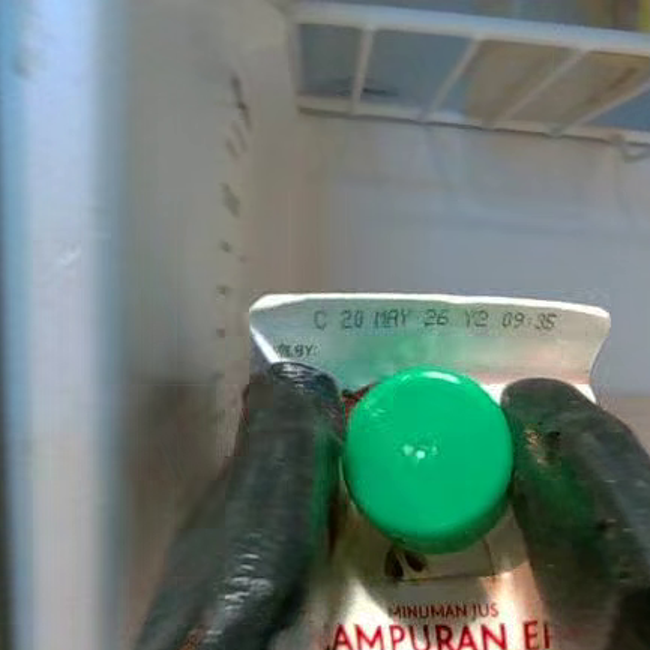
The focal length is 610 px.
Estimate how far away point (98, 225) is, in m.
0.076
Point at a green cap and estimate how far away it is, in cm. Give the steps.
Location: (427, 439)
Endpoints: (428, 368), (428, 551)
Size in the image = 551 - 368 = 183 px
Physical size ≈ 2.7 cm
Distance = focal length × physical size / size in the image = 610 × 2.7 / 183 = 9.0 cm
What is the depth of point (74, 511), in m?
0.078
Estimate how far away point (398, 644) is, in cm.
9.2
